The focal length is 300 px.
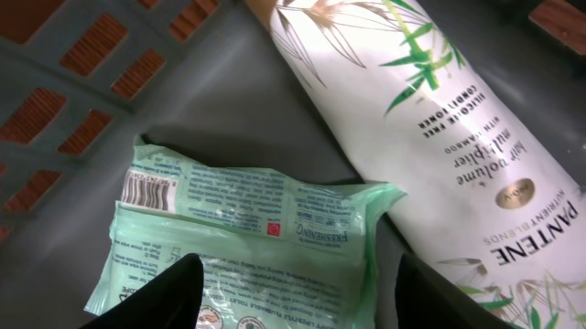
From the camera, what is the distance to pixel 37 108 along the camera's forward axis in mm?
111

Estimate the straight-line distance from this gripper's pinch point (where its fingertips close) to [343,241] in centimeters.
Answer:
2.7

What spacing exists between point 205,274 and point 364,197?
7.1cm

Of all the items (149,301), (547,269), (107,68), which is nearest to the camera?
(149,301)

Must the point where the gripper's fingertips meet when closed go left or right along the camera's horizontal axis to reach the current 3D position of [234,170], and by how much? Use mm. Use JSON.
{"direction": "left", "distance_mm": 24}

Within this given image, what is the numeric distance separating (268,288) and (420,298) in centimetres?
6.2

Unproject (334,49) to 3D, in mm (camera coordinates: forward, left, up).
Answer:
(101, -14, 40)

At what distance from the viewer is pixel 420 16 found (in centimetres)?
9.7

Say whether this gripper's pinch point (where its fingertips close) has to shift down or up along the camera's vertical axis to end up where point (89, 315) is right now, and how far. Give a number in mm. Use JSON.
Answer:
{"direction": "down", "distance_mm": 43}

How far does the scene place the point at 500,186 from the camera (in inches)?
3.62

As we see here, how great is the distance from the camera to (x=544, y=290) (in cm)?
9.4

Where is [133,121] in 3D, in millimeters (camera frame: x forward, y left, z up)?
(146, 79, 22)

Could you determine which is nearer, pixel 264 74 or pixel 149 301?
pixel 149 301

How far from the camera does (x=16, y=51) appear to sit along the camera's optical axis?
0.094 m

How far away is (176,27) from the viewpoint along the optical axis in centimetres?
12.8

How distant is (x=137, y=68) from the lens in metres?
0.129

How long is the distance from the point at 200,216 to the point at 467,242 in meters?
0.100

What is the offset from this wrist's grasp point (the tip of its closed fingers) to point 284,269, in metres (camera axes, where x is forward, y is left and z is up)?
(0.020, 0.003, -0.006)

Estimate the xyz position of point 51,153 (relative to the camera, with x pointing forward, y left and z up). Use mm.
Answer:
(128, 105, 5)

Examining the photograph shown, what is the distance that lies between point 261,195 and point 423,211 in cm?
6.2

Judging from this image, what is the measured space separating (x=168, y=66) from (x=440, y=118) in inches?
4.68

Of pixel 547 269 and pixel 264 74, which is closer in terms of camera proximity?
pixel 547 269

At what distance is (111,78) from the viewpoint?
0.405 ft

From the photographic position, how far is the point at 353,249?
0.112m

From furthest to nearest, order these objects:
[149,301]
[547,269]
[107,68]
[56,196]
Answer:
[56,196] → [107,68] → [547,269] → [149,301]

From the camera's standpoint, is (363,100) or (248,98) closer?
(363,100)

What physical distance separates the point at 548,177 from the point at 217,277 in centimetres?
12.2
